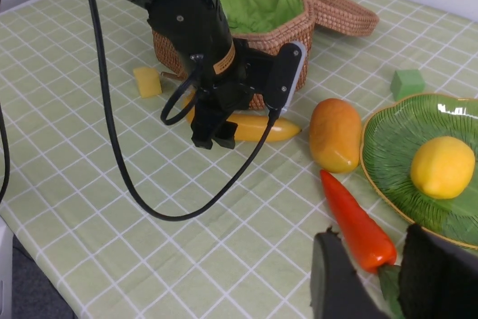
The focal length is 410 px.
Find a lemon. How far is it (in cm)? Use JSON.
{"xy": [445, 160], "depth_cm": 47.8}
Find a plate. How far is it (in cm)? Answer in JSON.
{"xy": [429, 116], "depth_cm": 58.4}
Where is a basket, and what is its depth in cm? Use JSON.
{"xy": [296, 31], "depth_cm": 56.3}
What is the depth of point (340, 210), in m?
0.485
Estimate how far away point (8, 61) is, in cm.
77.5
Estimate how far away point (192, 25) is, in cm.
35.3
